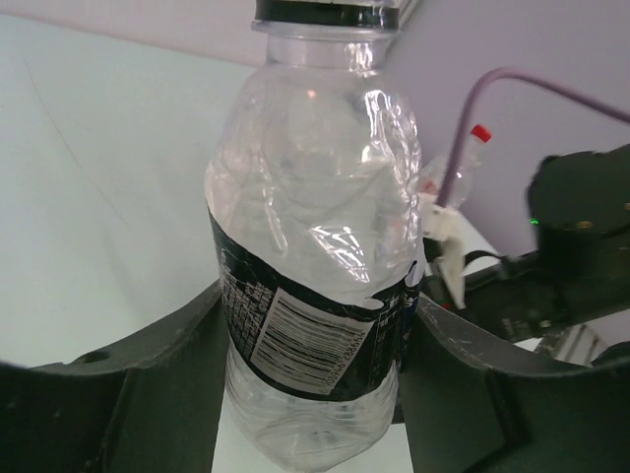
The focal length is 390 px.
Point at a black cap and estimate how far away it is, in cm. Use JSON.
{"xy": [355, 15], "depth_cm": 7.8}
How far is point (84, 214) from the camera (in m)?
0.338
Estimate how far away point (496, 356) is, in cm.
7.6
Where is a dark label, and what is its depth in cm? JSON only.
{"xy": [318, 349], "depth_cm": 9.7}
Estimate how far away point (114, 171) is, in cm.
38.7
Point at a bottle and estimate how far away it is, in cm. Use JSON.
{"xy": [313, 171], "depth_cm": 8.5}
